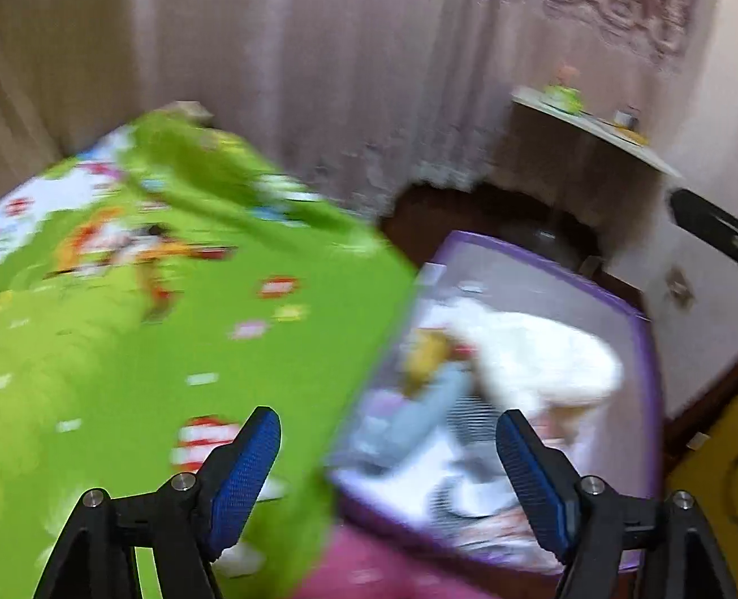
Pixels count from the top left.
Q1. Estimate the camera's range to the point at 253,51. Report lengths in m. Roughly is fine. Tell me briefly.
A1. Maybe 0.52m.

Q2. Say which is more distant from the camera: the point at 642,224 or the point at 368,359. Answer in a sentence.
A2. The point at 642,224 is the farther one.

Q3. How far back from the lens is the point at 291,360 (m)? Roughly is fine. Answer in a sentence.
A3. It's 0.25m away.

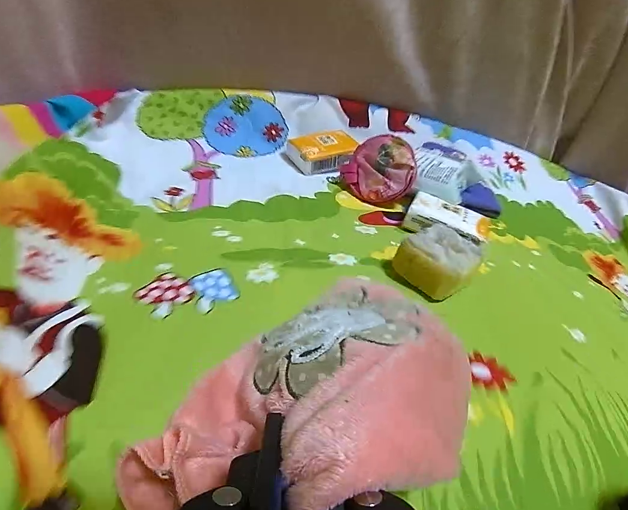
Q4. Estimate the camera's range to the point at 131,277. Report lengths in m. Roughly is fine. Tell me briefly.
A4. Maybe 0.22m.

Q5. Say which is more distant from the camera: the point at 424,27 or the point at 273,269. Answer in a sentence.
A5. The point at 424,27 is the farther one.

Q6. How far back from the lens is the point at 214,501 (m)? Roughly is fine. Answer in a sentence.
A6. It's 0.07m away.

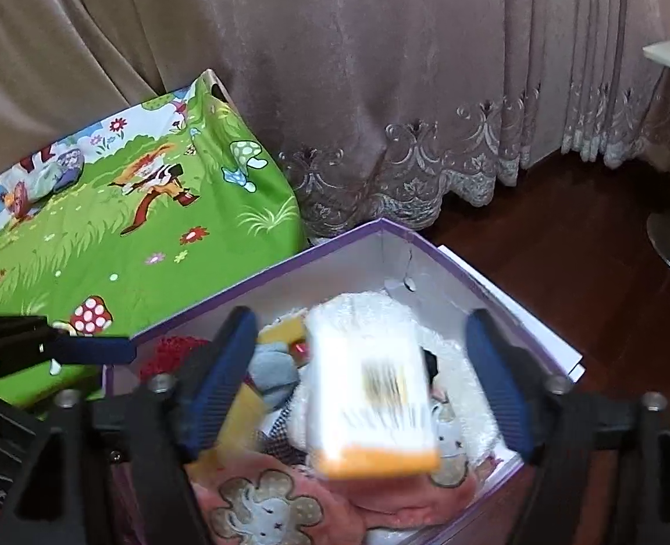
Q7. Estimate the camera's range to the point at 658,194. Report lengths in m. Roughly is fine. Tell me briefly.
A7. Maybe 1.08m.

Q8. Say which is more distant from the camera: the point at 164,351 or the point at 352,94. Answer in a sentence.
A8. The point at 352,94 is the farther one.

Q9. How far back from the lens is the point at 151,118 (m)? Roughly is fine. Answer in a sentence.
A9. It's 0.66m away.

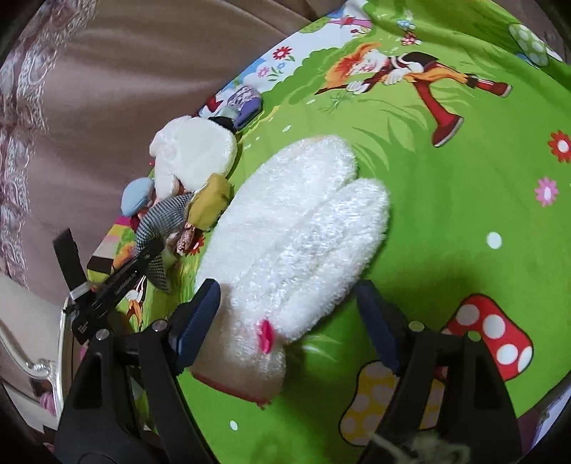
Q10. Estimate the camera's range to the point at 374,122. Report lengths in m. Roughly is fine. Tell me briefly.
A10. Maybe 0.17m.

Q11. Say which is more distant from the camera: the point at 224,39 or the point at 405,183. Answer in a sentence.
A11. The point at 224,39 is the farther one.

Q12. How far back from the lens is the point at 459,129 (m)? Roughly is fine. Answer in a sentence.
A12. It's 0.11m away.

